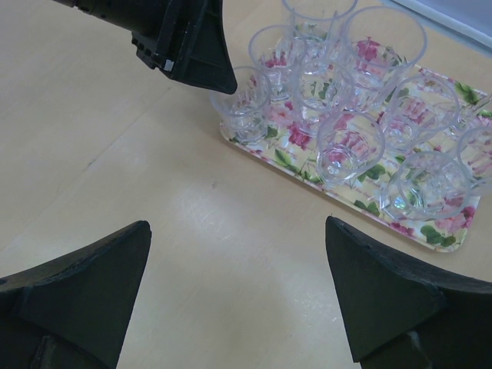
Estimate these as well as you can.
Prompt: What side-to-side motion aligns the claw with the flowered cream rectangular tray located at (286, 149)?
Response: right: 5.3 centimetres

Prompt: What's the range from the camera to the flowered cream rectangular tray?
Response: approx. 36.5 centimetres

